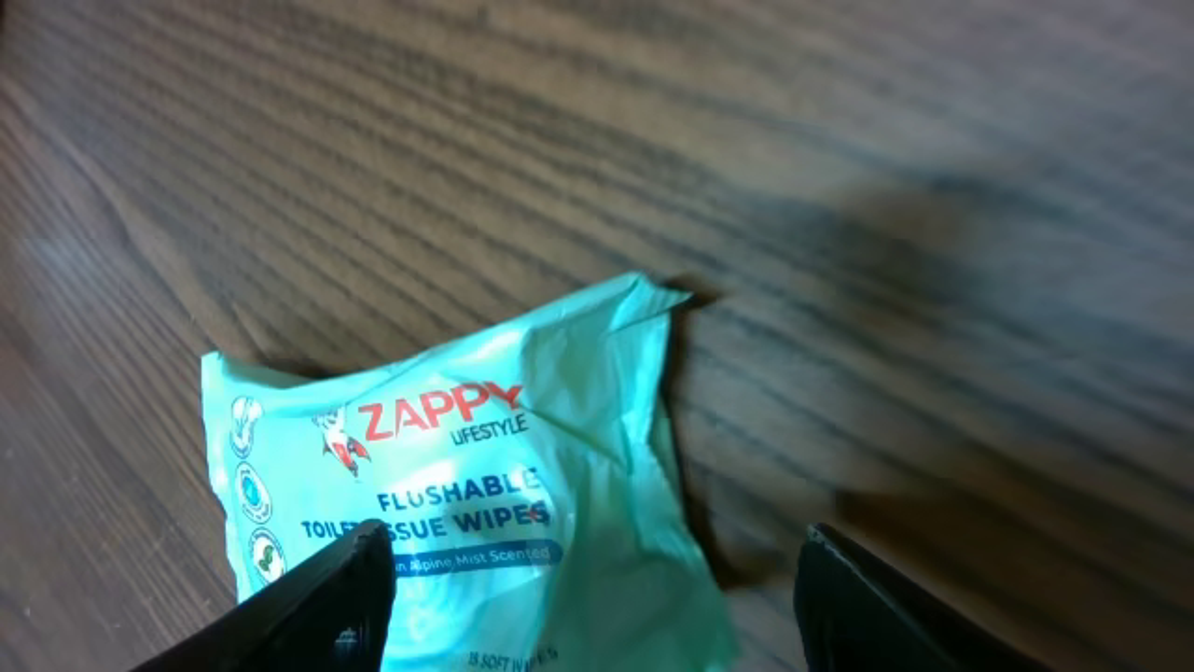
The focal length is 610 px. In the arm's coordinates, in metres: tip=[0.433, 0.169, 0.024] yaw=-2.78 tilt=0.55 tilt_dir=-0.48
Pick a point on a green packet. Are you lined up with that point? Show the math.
Green packet: at (491, 445)
Going straight down, the gripper lands at: (615, 531)
Gap right in the picture ≈ -0.019 m
Gap up in the picture ≈ 0.016 m
Picture right, in the arm's axes = (cos(yaw), sin(yaw)) = (cos(-2.78), sin(-2.78)) = (-0.935, -0.354)
Picture up, in the arm's axes = (-sin(yaw), cos(yaw)) = (0.354, -0.935)
Move = gap right × picture right + gap up × picture up = -0.019 × (-0.935, -0.354) + 0.016 × (0.354, -0.935) = (0.023, -0.008) m
Target = tip + move = (0.433, 0.169) + (0.023, -0.008) = (0.456, 0.161) m
Distance to move = √(0.023² + (-0.008)²) = 0.024 m
Lined up (within 0.02 m)? 0.024 ≥ 0.02, so no
